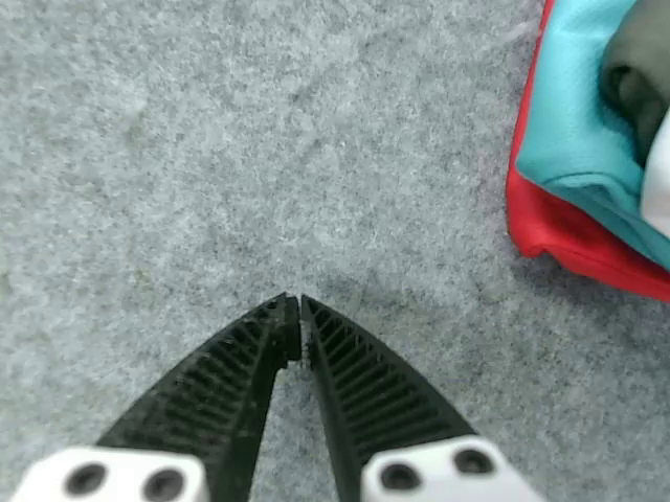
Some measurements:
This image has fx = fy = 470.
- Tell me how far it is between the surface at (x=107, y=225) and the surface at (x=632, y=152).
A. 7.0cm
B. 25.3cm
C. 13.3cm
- C
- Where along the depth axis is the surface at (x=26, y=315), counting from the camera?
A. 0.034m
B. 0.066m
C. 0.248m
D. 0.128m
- D
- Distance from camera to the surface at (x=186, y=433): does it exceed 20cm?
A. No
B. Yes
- A
